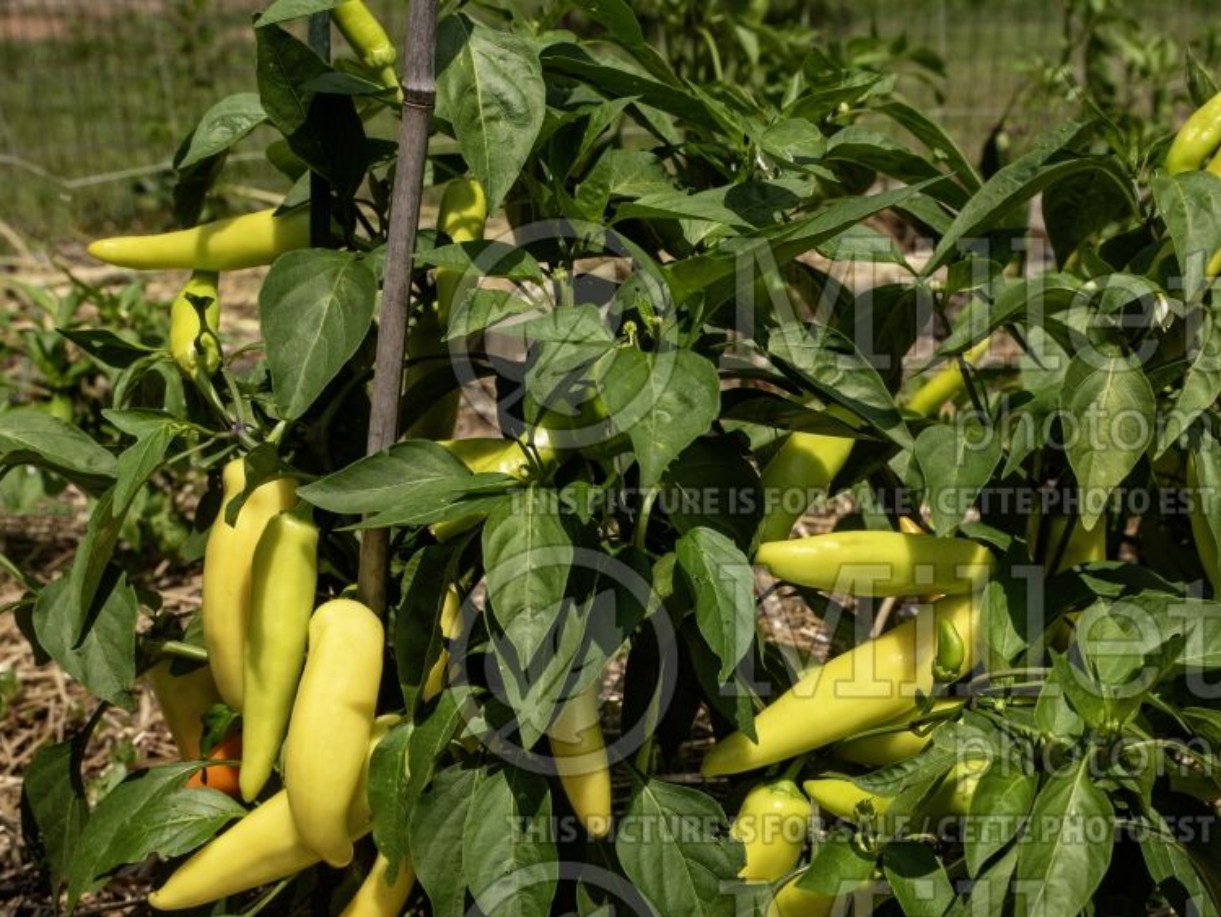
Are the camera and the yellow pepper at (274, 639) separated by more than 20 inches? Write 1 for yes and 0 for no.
1
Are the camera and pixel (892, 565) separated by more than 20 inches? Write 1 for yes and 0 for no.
1
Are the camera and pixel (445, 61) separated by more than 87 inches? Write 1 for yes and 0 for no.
0
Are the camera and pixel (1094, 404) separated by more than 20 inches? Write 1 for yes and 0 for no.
1
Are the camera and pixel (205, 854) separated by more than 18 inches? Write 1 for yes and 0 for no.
1
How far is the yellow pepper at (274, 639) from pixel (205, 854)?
Straight line: 11.6 centimeters.
